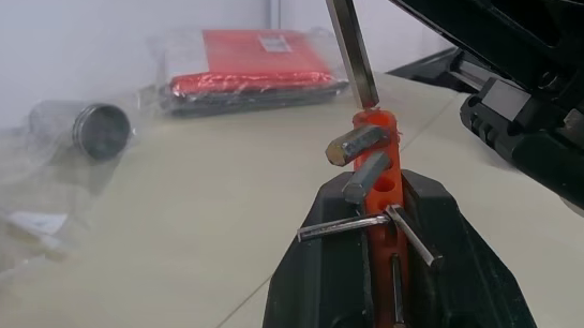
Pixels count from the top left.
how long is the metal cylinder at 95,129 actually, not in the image 10.4 centimeters
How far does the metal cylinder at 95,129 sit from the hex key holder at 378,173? 41.3 centimeters
